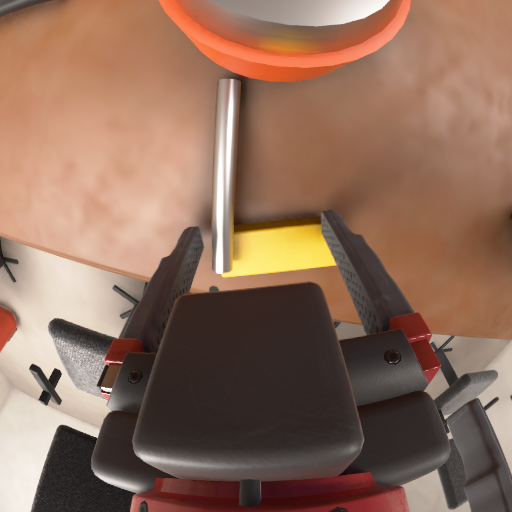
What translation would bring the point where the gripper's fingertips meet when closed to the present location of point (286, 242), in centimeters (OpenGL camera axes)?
(1.8, -0.9, -0.5)

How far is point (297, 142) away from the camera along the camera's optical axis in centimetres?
15.0

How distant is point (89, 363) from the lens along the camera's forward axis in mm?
756

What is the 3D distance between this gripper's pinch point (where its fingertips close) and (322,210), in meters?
0.047

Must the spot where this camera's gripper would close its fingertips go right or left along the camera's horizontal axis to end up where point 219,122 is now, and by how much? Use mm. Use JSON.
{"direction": "left", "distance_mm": 24}

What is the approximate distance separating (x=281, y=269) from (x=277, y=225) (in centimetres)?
3.4

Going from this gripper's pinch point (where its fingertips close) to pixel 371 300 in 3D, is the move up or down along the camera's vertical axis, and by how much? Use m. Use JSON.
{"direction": "down", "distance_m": 0.034}

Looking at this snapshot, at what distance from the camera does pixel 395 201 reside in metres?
0.170

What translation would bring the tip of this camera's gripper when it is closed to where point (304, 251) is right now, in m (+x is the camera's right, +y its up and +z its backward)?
(0.031, -0.015, -0.009)

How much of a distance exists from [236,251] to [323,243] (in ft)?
0.199

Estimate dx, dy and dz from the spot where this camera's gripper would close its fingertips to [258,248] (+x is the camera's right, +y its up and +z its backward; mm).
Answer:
(-2, -13, -7)

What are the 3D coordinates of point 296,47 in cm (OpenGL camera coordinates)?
(1.3, 6.8, -6.3)

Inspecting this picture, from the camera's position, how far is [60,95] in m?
0.121

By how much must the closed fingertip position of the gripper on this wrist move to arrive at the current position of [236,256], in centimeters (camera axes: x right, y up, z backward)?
(-1.7, -1.8, -1.0)

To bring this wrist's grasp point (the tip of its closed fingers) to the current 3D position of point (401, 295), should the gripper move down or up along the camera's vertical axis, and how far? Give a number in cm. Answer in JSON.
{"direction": "down", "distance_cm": 3.3}

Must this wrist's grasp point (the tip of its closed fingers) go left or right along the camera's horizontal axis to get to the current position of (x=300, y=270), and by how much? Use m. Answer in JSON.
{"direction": "right", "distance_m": 0.032}

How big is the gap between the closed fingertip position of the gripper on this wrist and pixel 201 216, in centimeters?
4.4

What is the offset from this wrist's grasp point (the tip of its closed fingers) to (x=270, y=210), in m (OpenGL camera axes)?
(0.007, 0.014, -0.007)

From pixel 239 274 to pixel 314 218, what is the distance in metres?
0.067

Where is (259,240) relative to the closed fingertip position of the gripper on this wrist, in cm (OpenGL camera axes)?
(-0.1, -0.7, -0.4)
